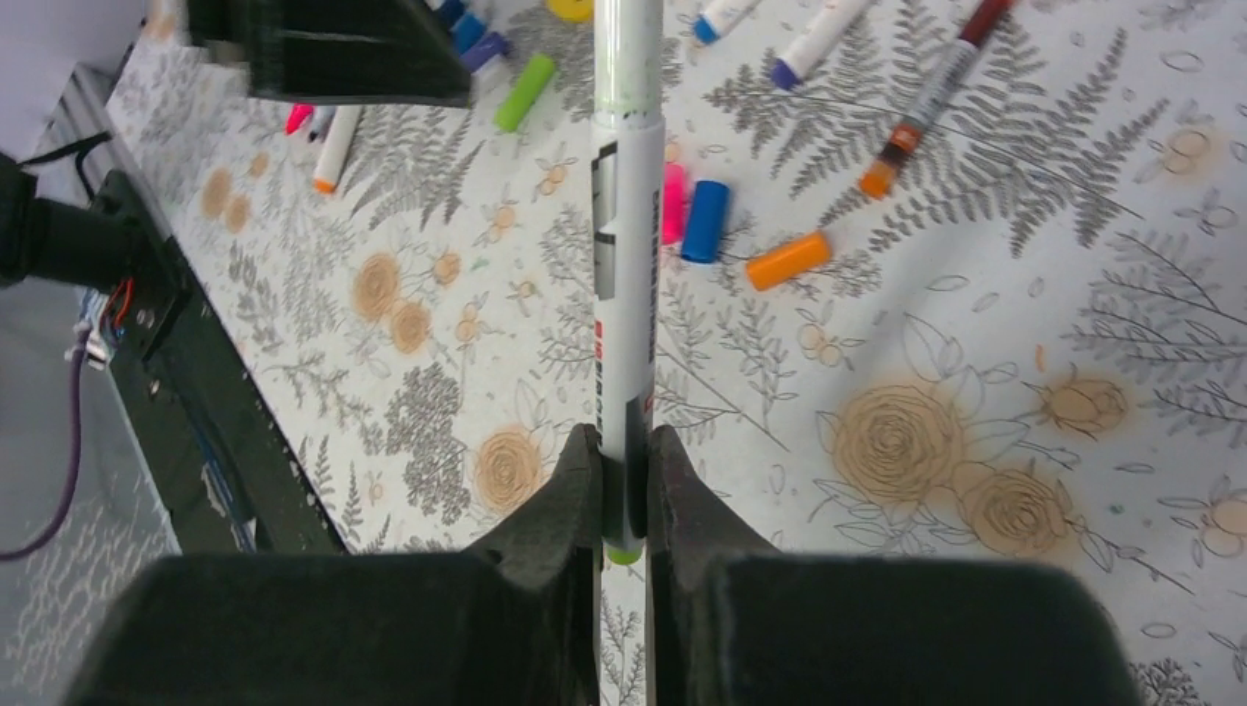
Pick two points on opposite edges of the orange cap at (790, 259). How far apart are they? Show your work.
Real size ≈ 3.1 cm
Endpoints: (748, 279), (827, 243)
Size in the image = √((827 - 748)² + (279 - 243)²) = 87 px
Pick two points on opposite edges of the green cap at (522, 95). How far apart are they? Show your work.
Real size ≈ 4.2 cm
Endpoints: (501, 129), (548, 56)
Size in the image = √((548 - 501)² + (129 - 56)²) = 87 px
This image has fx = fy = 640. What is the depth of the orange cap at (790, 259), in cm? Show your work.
Depth = focal length · real size / size in the image = 640 · 3.1 / 87 = 22.8 cm
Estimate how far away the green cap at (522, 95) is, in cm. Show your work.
Depth = focal length · real size / size in the image = 640 · 4.2 / 87 = 30.9 cm
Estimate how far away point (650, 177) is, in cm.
8.9
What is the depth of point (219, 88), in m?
0.498
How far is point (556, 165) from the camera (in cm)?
31.2
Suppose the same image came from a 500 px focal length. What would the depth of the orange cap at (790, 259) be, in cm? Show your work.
Depth = focal length · real size / size in the image = 500 · 3.1 / 87 = 17.8 cm
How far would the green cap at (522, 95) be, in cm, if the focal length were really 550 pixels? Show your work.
Depth = focal length · real size / size in the image = 550 · 4.2 / 87 = 26.6 cm
